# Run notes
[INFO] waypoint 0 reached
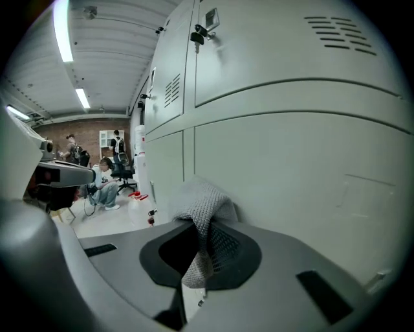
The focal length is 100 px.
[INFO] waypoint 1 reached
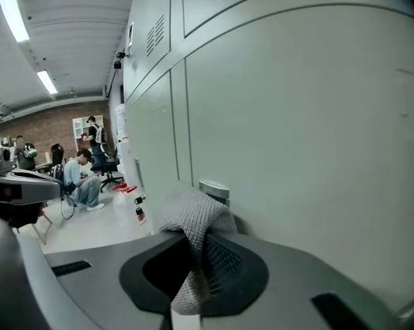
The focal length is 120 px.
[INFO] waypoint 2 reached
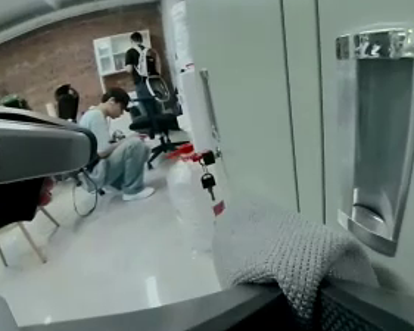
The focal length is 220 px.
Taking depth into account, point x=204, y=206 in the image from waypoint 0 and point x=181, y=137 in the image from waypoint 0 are 5 inches apart.
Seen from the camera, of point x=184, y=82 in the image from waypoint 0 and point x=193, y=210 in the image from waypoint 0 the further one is point x=184, y=82 in the image from waypoint 0.
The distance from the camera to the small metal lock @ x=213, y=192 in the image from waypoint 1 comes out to 5 inches.
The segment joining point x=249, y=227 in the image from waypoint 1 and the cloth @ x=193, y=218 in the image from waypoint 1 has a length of 2 inches.
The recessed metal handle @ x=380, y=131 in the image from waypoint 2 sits 3 inches from the camera.
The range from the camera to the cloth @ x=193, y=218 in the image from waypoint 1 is 4 inches.
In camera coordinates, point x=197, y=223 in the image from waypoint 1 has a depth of 4 inches.
